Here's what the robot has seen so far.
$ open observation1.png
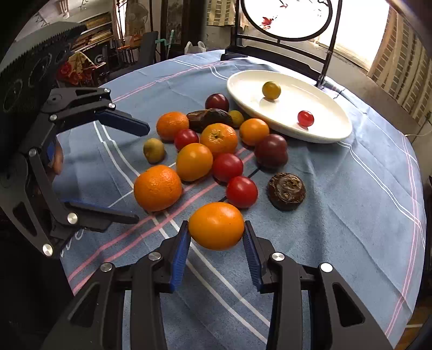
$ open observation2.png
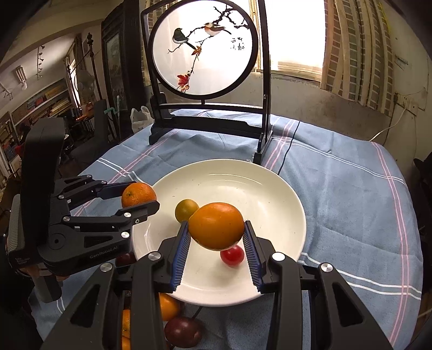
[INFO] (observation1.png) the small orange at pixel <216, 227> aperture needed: 3.8 cm.
